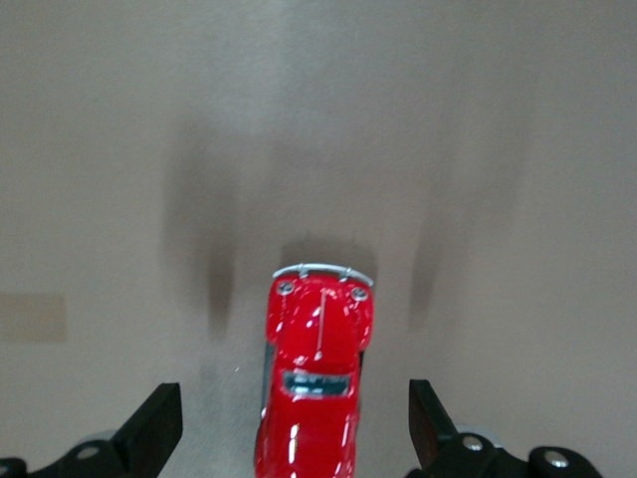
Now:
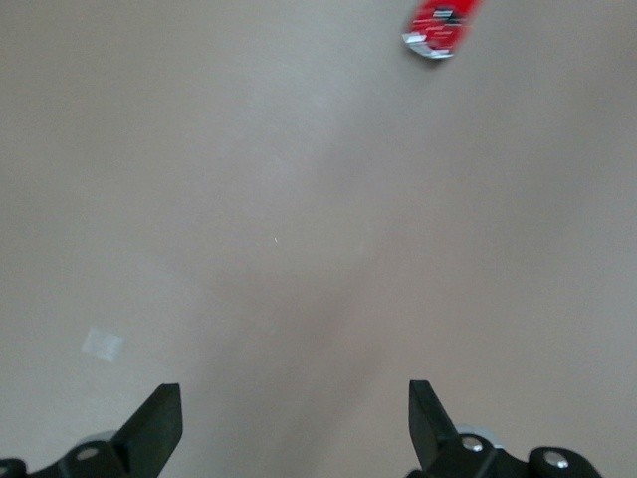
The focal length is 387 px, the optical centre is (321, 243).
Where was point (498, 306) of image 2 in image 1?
out of view
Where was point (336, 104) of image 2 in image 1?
out of view
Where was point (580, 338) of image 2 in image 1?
out of view
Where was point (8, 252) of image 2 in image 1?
out of view
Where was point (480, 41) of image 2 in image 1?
out of view
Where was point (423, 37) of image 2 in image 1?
out of view
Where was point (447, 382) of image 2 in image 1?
out of view
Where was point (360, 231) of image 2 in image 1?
out of view
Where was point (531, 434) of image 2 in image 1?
out of view
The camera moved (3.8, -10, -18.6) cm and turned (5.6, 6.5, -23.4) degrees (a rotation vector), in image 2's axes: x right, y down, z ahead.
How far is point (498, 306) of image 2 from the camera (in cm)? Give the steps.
Match in image 1: out of view, so can't triangulate
Estimated depth ≈ 38.0 cm
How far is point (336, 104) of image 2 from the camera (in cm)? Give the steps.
Match in image 1: out of view, so can't triangulate
Estimated depth ≈ 34.6 cm
